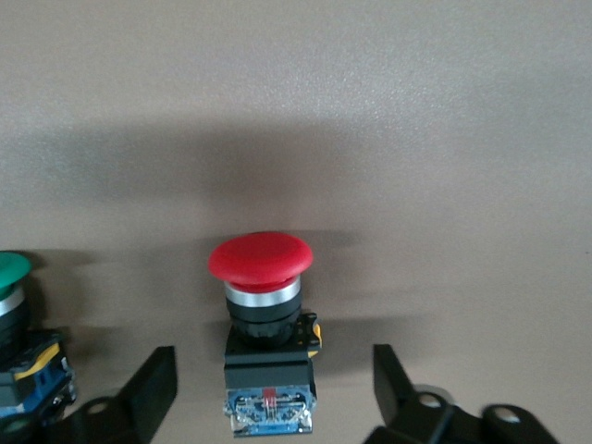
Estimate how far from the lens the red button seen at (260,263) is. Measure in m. 0.134m
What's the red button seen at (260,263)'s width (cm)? 3.9cm
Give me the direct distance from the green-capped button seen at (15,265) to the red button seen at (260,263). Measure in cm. 10.4cm
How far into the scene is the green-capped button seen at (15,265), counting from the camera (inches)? 5.8in
